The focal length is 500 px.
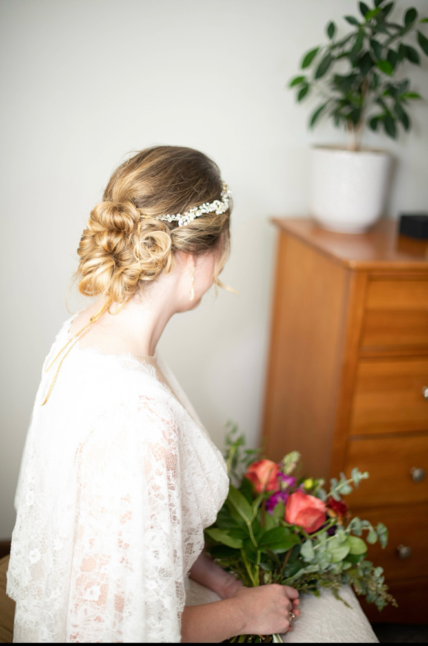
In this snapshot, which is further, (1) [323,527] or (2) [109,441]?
(1) [323,527]

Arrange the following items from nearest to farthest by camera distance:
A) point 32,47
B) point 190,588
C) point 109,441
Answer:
point 109,441, point 190,588, point 32,47

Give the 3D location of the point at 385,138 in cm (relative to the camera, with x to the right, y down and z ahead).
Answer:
(61, -65, 178)

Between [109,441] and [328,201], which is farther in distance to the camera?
[328,201]

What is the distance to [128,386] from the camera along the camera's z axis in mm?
783

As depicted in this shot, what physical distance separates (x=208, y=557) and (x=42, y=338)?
35.7 inches

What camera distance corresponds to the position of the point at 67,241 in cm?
159

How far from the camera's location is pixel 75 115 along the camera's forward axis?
4.91ft

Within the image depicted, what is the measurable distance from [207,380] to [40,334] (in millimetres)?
616

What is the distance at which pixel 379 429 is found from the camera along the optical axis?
1405mm

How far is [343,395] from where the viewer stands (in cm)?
134

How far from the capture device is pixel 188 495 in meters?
0.89

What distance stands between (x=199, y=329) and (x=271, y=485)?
2.72ft

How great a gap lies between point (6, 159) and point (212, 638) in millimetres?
1336

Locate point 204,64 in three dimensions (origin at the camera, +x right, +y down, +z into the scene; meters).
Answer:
(-0.03, -0.80, 1.56)

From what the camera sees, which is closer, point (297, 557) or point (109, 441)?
point (109, 441)

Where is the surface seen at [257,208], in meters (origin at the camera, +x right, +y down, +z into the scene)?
(0.15, -0.40, 1.75)

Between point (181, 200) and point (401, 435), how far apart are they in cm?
96

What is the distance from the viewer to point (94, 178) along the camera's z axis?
1562mm

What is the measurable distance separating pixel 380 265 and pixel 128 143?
852 mm

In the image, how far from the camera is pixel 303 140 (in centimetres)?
172

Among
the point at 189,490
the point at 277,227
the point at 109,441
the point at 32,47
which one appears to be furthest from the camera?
the point at 277,227

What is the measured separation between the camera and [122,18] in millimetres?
1455
